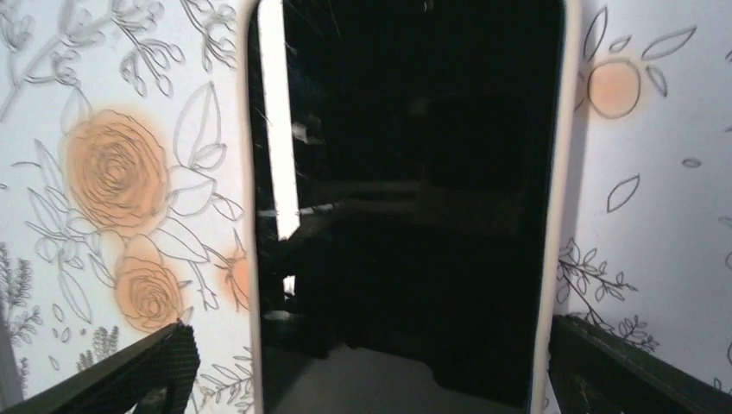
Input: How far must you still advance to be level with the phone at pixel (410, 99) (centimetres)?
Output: 1.5 cm
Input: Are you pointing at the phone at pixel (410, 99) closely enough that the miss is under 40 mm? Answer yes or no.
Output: no
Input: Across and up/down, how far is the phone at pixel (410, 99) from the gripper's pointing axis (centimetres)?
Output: right by 0.7 cm, then up by 5.8 cm
